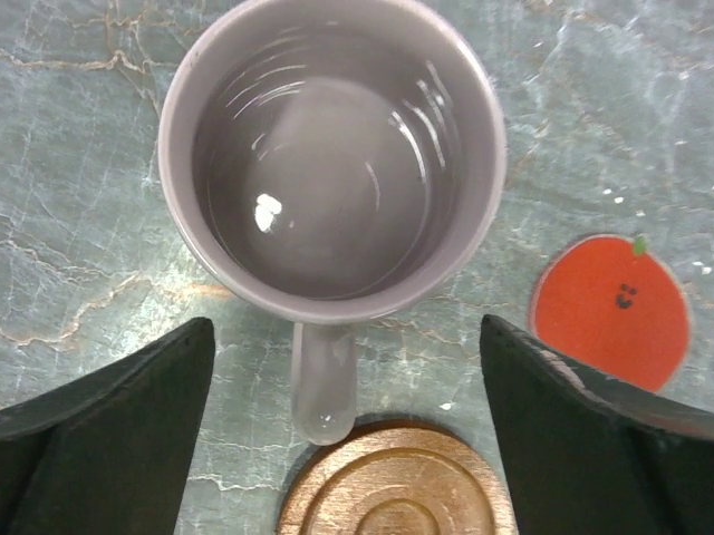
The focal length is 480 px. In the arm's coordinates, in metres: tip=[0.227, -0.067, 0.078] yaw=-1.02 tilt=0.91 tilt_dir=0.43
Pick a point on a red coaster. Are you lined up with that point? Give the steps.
Red coaster: pixel (608, 307)
Where the gripper would land if lowered vertically: (324, 312)
Offset right in the image ≈ 0.140 m
Offset up in the image ≈ -0.001 m
Image right, in the arm's axes = (cos(yaw), sin(yaw)) = (cos(-1.02), sin(-1.02)) = (0.523, -0.852)
Image up, in the arm's axes = (-sin(yaw), cos(yaw)) = (0.852, 0.523)
Move = offset right * image right + offset up * image up = 0.140 * (0.523, -0.852) + (-0.001) * (0.852, 0.523) = (0.072, -0.120) m
Goal = tip + move = (0.227, -0.067) + (0.072, -0.120) = (0.299, -0.187) m
Distance to move = sqrt(0.072^2 + (-0.120)^2) = 0.140 m
Lined up (within 0.02 m)? 0.140 >= 0.02, so no
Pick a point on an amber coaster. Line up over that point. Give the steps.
Amber coaster: pixel (397, 482)
Where the gripper would land if lowered vertically: (324, 312)
Offset right in the image ≈ 0.031 m
Offset up in the image ≈ -0.077 m
Image right, in the arm's axes = (cos(yaw), sin(yaw)) = (cos(-1.02), sin(-1.02)) = (0.523, -0.852)
Image up, in the arm's axes = (-sin(yaw), cos(yaw)) = (0.852, 0.523)
Move = offset right * image right + offset up * image up = 0.031 * (0.523, -0.852) + (-0.077) * (0.852, 0.523) = (-0.049, -0.067) m
Goal = tip + move = (0.227, -0.067) + (-0.049, -0.067) = (0.178, -0.134) m
Distance to move = sqrt((-0.049)^2 + (-0.067)^2) = 0.083 m
Lined up before the move (within 0.02 m)? 0.083 >= 0.02, so no
